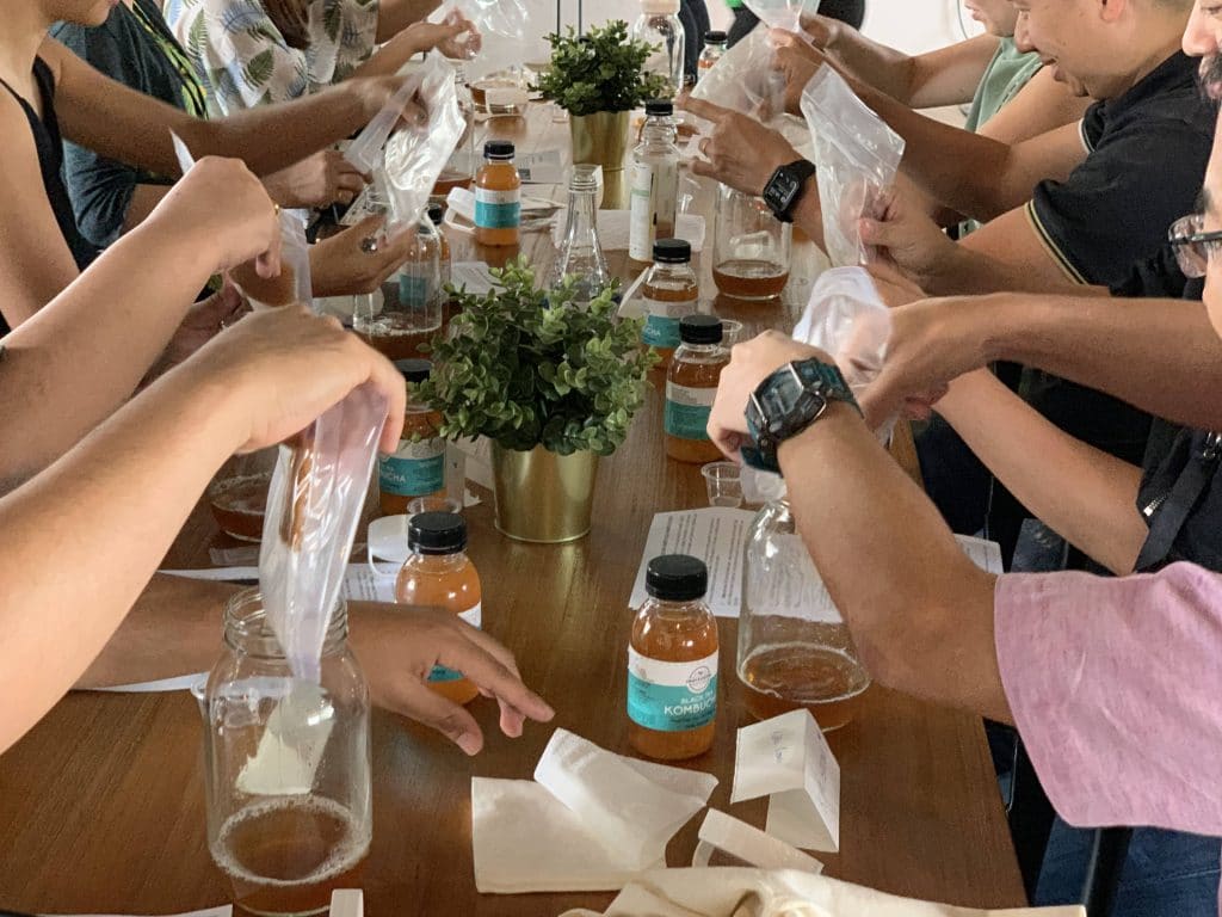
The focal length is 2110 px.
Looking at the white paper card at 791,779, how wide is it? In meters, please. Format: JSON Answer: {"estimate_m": 0.071}
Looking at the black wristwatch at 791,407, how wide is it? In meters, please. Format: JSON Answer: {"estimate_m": 0.040}
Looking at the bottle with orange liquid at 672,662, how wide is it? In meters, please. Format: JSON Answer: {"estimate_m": 0.057}
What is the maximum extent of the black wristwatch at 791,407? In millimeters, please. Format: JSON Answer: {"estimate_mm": 82}
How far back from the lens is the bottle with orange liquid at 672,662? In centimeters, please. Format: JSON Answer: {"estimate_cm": 136.7}
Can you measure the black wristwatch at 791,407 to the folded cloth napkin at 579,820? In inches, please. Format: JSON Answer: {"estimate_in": 11.4}
